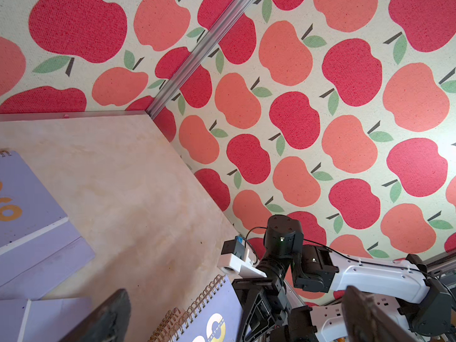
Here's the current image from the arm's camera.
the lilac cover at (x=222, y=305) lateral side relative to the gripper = Left.
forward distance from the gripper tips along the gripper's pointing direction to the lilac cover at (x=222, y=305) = 5.2 inches.
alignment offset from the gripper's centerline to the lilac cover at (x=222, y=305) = Left 0.6 inches, then down 8.1 inches.
